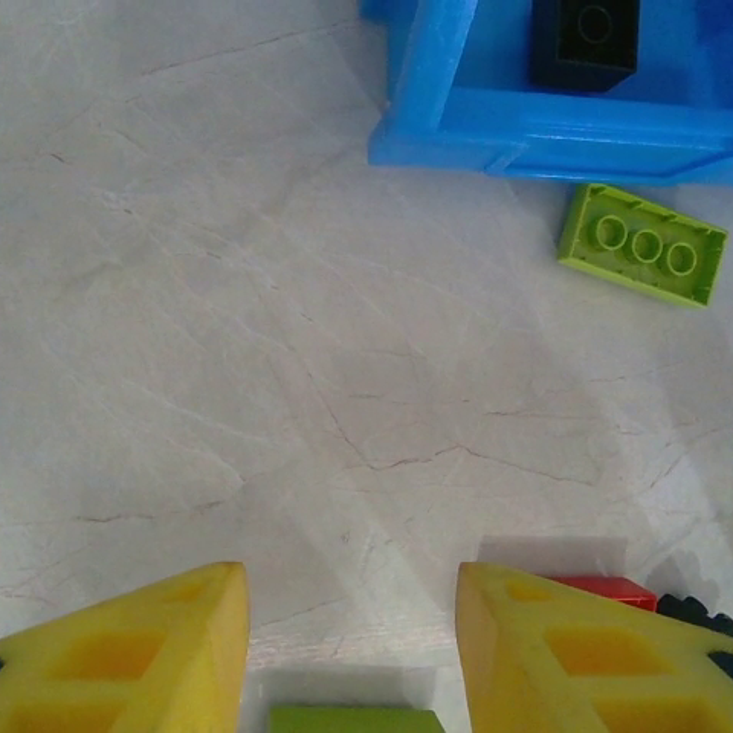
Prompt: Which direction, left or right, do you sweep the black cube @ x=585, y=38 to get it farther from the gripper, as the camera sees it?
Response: right

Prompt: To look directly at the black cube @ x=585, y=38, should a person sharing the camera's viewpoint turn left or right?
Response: right

